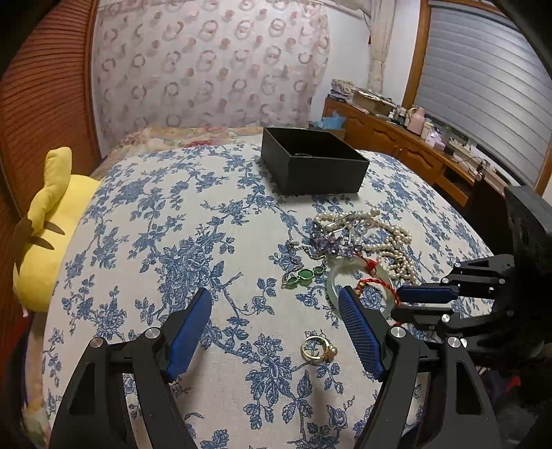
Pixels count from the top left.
Query: Find the depth of the spot at pixel <339, 82>.
A. 82 centimetres B. 180 centimetres C. 37 centimetres D. 17 centimetres
Result: B
Query: Which one is closer to the lens, the spot at pixel <240, 248> or the wooden dresser located at <407, 152>, in this image?
A. the spot at pixel <240, 248> B. the wooden dresser located at <407, 152>
Result: A
Query: What depth does the camera see the spot at pixel <414, 92> at?
A. 38 centimetres B. 135 centimetres C. 72 centimetres D. 255 centimetres
Result: B
Query: Roughly how far is the patterned curtain located at <210, 66> from the wooden dresser located at <407, 152> in the actual scene?
A. 539 centimetres B. 314 centimetres C. 183 centimetres
Result: C
Query: Next: the spot at pixel <394, 85> or the spot at pixel <281, 406>, which is closer to the camera?
A. the spot at pixel <281, 406> B. the spot at pixel <394, 85>
Result: A
Query: What's the depth to the patterned curtain located at <210, 66>?
A. 142 centimetres B. 283 centimetres
Result: A
Query: How much is the distance from the spot at pixel <339, 82> to the spot at pixel <223, 358>?
A. 407 centimetres B. 254 centimetres
Result: B
